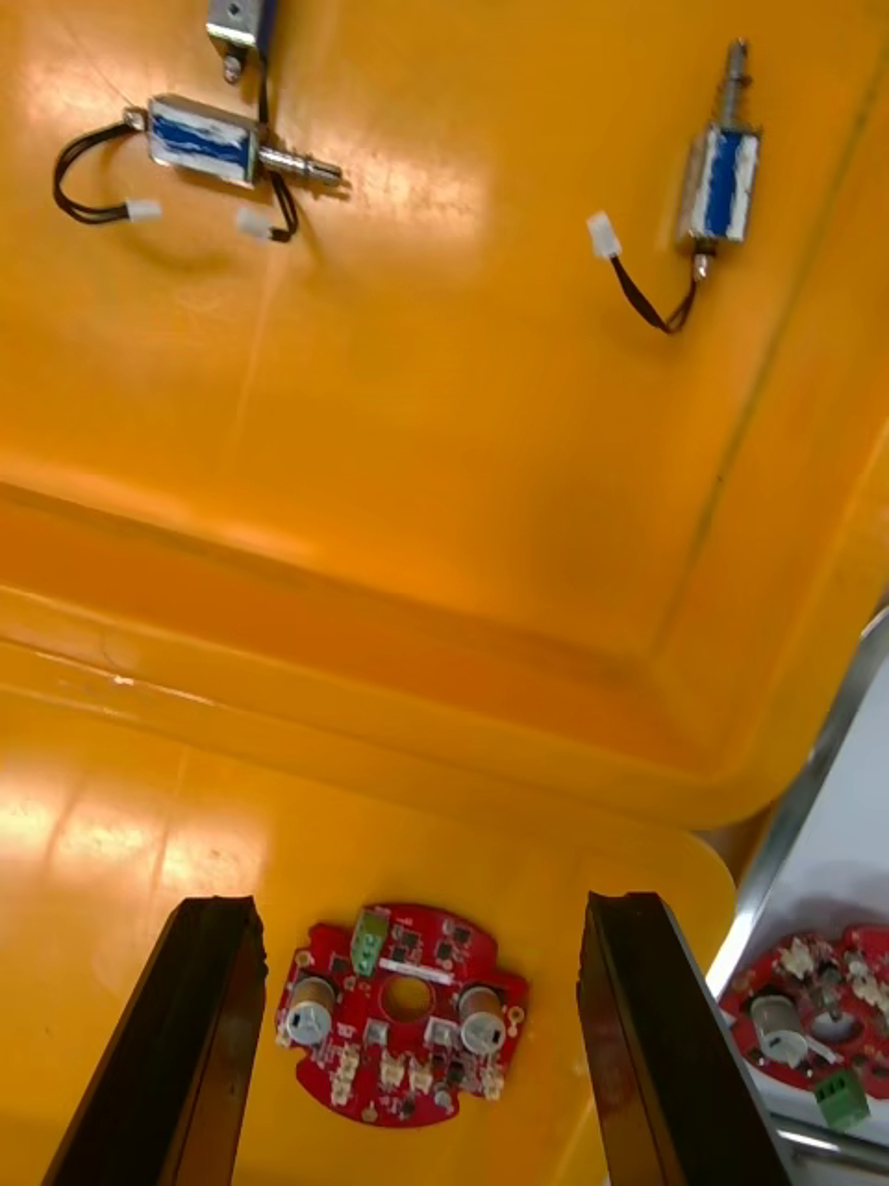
**Question:** Teleop here, how wide is the circuit board at (393, 1014) so I can set the jaws?
a) 13.4cm
b) 9.1cm
c) 19.7cm
**Answer:** b

**Question:** what is distance of the circuit board at (393, 1014) to the camera
a) 9.8cm
b) 16.5cm
c) 27.7cm
d) 46.5cm
**Answer:** c

